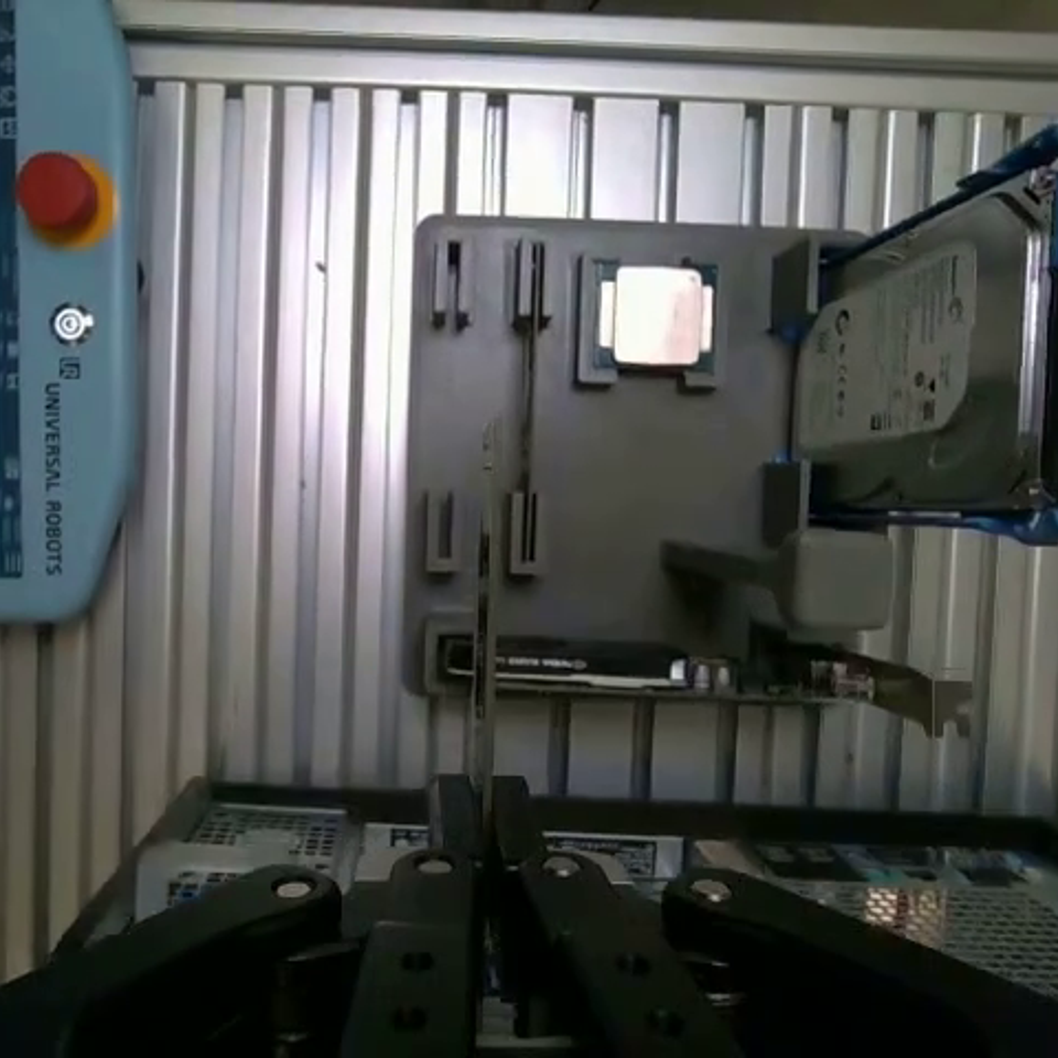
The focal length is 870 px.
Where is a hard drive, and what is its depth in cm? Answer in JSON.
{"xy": [944, 369], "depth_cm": 28.3}
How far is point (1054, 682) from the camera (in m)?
0.403
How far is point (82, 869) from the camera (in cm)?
40.0
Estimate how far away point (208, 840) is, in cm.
34.5
